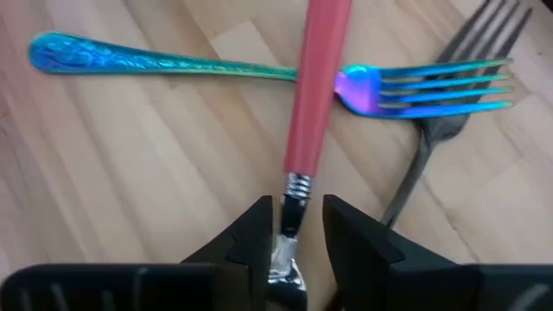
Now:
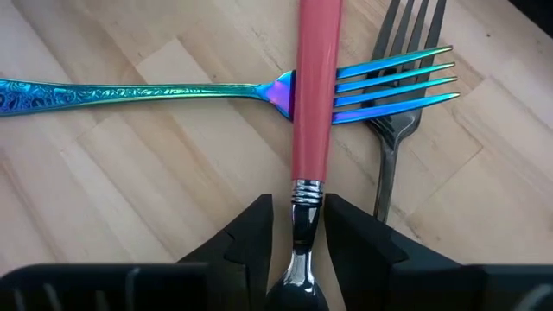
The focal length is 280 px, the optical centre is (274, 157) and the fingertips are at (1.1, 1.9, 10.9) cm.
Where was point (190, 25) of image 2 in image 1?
[263, 10]
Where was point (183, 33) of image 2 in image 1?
[257, 16]
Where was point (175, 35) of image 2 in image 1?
[249, 17]
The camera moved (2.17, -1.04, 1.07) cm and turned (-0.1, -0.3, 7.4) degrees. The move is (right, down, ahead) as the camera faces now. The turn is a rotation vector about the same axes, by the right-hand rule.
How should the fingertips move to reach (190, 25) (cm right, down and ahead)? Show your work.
In image 1: (263, 10)
Lens distortion: small
With the camera's turn undone = (263, 10) rotated by (0.1, 0.3, -7.4) degrees = (246, 12)
Disparity in x = 246 − 190 = 56 px
Pixels from centre = 246 − 274 = -28 px
Depth = (focal length × move right − pixels from centre × move ahead) / disparity = (280 × 2.17 − (-28) × 1.07) / 56 = (607.6 − (-29.96)) / 56 = 637.56 / 56 = 11.4 cm
Right of the camera = (x − centre x) × depth / focal length = (190 − 274) × 11.4 / 280 = -3.4 cm
Down from the camera = (y − centre y) × depth / focal length = (25 − 157) × 11.4 / 280 = -5.4 cm
From the fingertips = (right, down, depth) − fingertips = (-3.4, -5.4, 11.4) − (1.1, 1.9, 10.9) = (-4.5, -7.3, 0.5) cm
If I closed now, would that point be between the fingertips? no
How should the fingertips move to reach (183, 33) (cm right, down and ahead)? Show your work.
In image 1: (257, 16)
Lens distortion: small
With the camera's turn undone = (257, 16) rotated by (0.1, 0.3, -7.4) degrees = (240, 19)
Disparity in x = 240 − 183 = 57 px
Pixels from centre = 240 − 274 = -34 px
Depth = (focal length × move right − pixels from centre × move ahead) / disparity = (280 × 2.17 − (-34) × 1.07) / 57 = (607.6 − (-36.38)) / 57 = 643.98 / 57 = 11.3 cm
Right of the camera = (x − centre x) × depth / focal length = (183 − 274) × 11.3 / 280 = -3.7 cm
Down from the camera = (y − centre y) × depth / focal length = (33 − 157) × 11.3 / 280 = -5.0 cm
From the fingertips = (right, down, depth) − fingertips = (-3.7, -5.0, 11.3) − (1.1, 1.9, 10.9) = (-4.8, -6.9, 0.4) cm
If I closed now, would that point be between the fingertips? no
